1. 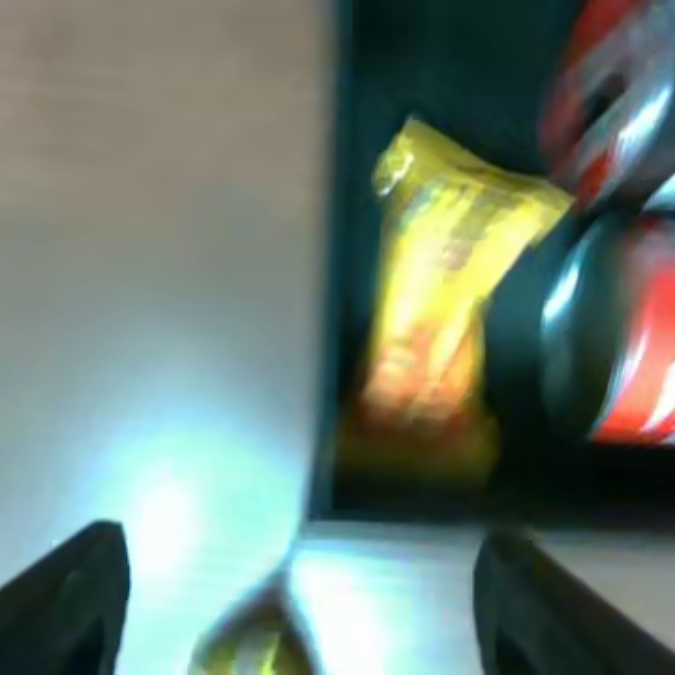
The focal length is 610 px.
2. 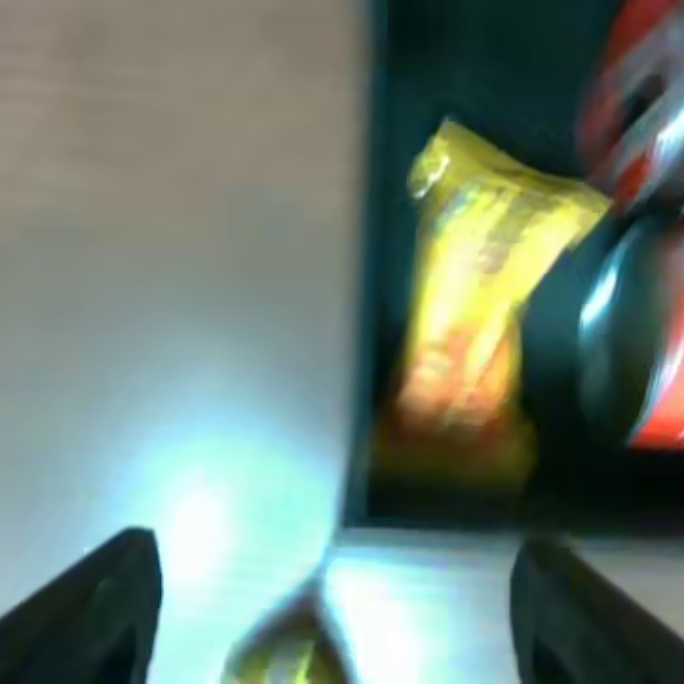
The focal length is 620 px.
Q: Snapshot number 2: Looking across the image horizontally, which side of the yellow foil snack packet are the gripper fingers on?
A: Left
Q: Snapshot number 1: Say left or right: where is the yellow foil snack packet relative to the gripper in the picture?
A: Right
